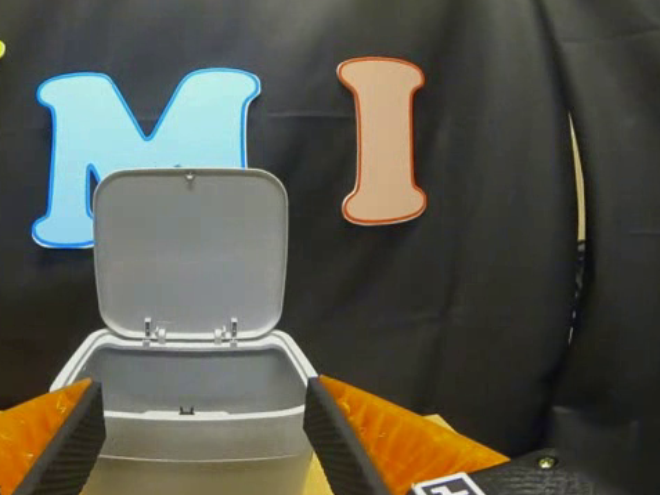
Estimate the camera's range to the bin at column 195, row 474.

9.9 inches.

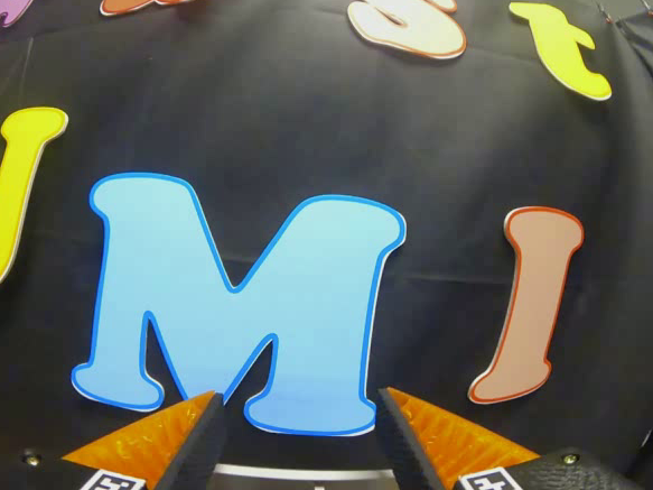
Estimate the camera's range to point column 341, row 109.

15.1 inches.

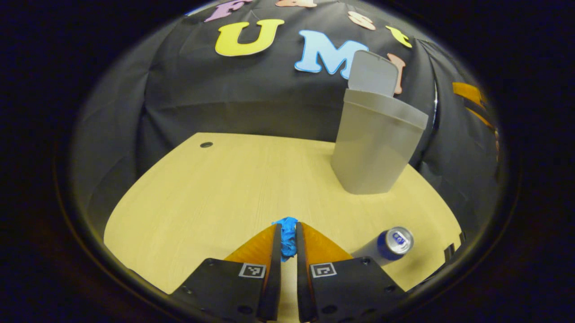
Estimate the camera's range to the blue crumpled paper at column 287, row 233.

5.0 inches.

